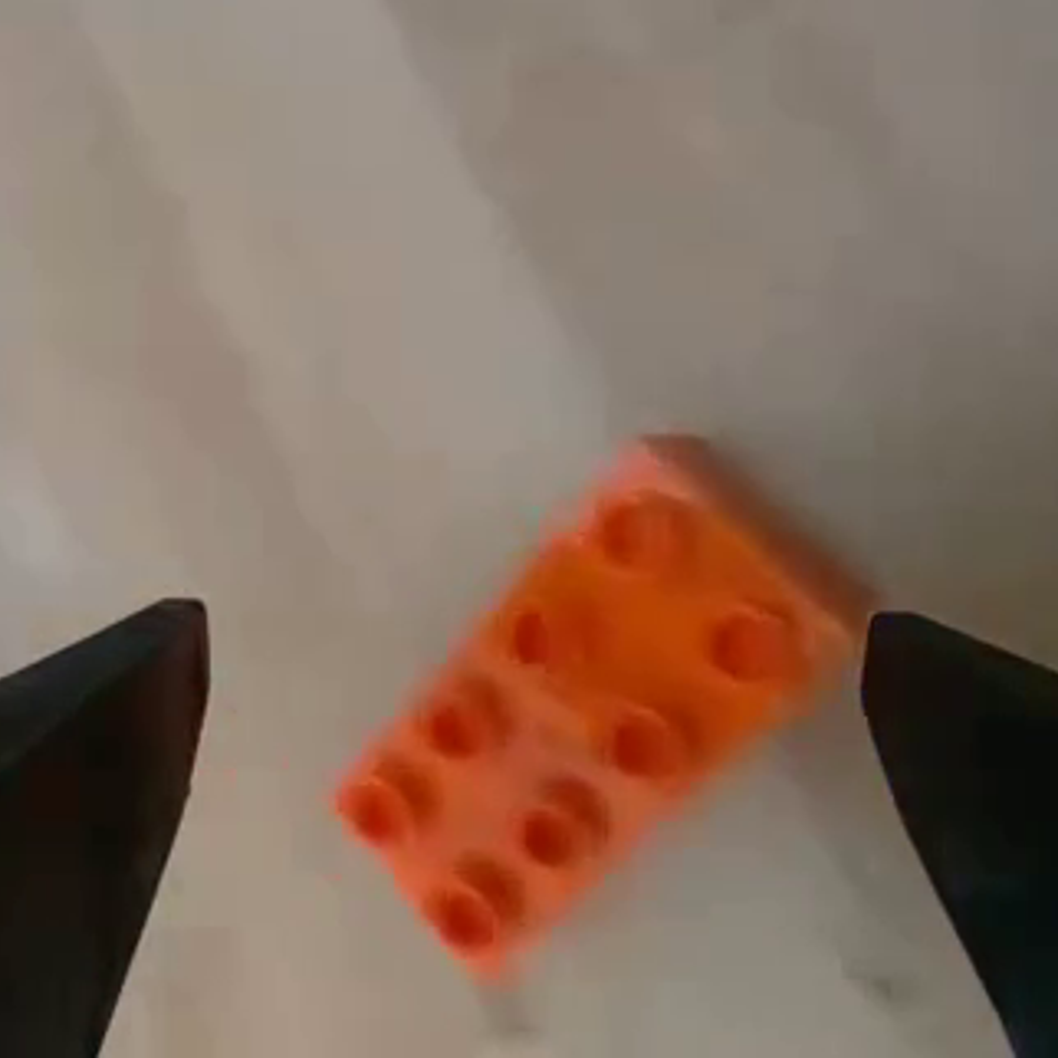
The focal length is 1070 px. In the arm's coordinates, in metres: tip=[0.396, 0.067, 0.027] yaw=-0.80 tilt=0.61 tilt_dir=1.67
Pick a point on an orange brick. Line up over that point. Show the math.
Orange brick: pixel (602, 691)
Spot straight below the gripper: (612, 642)
Error right in the picture ≈ -0.001 m
Error up in the picture ≈ -0.006 m
Picture right, in the arm's axes = (cos(yaw), sin(yaw)) = (cos(-0.80), sin(-0.80)) = (0.697, -0.717)
Picture up, in the arm's axes = (-sin(yaw), cos(yaw)) = (0.717, 0.697)
Move = error right · picture right + error up · picture up = -0.001 · (0.697, -0.717) + (-0.006) · (0.717, 0.697) = (-0.005, -0.003) m
Target = tip + move = (0.396, 0.067) + (-0.005, -0.003) = (0.391, 0.064) m
Distance to move = √((-0.005)² + (-0.003)²) = 0.006 m
Lined up to begin with (within 0.02 m)? 0.006 < 0.02, so yes
